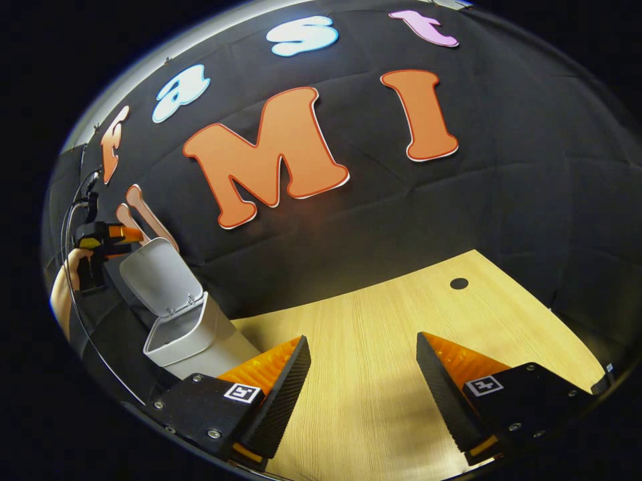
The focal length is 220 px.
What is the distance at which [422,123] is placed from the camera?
420 millimetres

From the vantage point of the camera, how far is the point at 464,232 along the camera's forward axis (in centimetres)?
56.8

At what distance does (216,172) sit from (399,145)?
464 mm

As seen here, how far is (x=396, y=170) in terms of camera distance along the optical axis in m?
0.489

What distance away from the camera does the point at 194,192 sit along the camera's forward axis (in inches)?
20.11

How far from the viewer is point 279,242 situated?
58.7 cm

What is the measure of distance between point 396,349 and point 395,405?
16.1 cm

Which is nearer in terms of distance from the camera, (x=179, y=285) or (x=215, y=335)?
(x=215, y=335)

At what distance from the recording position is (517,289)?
372 millimetres

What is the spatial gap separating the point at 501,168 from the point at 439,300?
502 mm

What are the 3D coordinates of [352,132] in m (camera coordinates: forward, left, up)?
(0.446, -0.065, 0.288)

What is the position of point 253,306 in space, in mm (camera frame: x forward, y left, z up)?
(712, 248, -263)

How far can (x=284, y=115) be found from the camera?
42.5 cm

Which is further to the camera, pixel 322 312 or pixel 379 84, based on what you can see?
pixel 322 312

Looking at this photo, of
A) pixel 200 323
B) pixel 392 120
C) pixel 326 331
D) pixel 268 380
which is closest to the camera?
pixel 268 380

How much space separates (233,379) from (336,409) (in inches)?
15.30

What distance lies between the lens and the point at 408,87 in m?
0.374

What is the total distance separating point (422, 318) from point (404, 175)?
416mm

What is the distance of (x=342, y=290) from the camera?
0.673 meters

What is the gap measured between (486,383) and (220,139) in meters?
0.625

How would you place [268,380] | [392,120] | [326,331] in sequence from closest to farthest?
[268,380]
[392,120]
[326,331]

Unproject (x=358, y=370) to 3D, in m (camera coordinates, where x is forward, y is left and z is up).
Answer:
(0.398, -0.071, -0.330)
